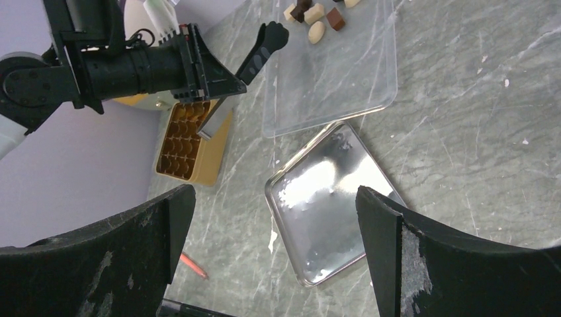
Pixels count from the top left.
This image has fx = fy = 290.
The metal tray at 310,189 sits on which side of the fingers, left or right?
right
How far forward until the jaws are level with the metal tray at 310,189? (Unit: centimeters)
16.1
